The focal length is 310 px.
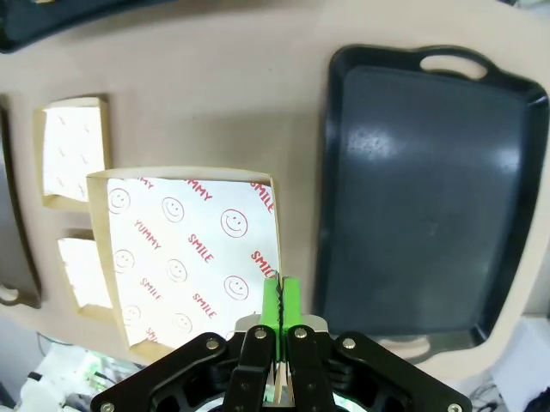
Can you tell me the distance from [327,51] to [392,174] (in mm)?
154

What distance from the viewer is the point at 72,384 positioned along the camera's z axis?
0.60 m

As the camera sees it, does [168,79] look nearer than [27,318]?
Yes

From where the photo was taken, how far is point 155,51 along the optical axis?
12.31 inches

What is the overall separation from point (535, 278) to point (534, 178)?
18.8cm

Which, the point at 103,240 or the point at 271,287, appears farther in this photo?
the point at 103,240

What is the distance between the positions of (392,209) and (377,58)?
0.17 m

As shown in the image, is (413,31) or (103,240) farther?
(413,31)

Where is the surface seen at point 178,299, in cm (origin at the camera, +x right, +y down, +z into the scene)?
(-6.1, 5.5, 18.5)

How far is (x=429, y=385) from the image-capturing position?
73mm

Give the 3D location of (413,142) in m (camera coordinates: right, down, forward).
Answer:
(0.154, -0.079, 0.319)

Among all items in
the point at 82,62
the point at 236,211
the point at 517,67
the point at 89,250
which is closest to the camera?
the point at 236,211

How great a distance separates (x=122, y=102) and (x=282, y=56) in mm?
201

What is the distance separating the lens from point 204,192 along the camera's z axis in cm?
16.2

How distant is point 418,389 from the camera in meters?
0.07

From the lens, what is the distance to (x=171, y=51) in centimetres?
31.2

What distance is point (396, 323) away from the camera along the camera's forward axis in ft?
1.32

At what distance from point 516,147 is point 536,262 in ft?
0.65

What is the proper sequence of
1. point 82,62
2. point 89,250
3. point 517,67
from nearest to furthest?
point 517,67 < point 82,62 < point 89,250

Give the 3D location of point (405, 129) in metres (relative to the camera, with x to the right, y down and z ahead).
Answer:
(0.143, -0.093, 0.315)

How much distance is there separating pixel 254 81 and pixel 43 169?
0.34m

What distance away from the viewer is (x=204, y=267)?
0.17 meters

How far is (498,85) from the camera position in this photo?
280mm
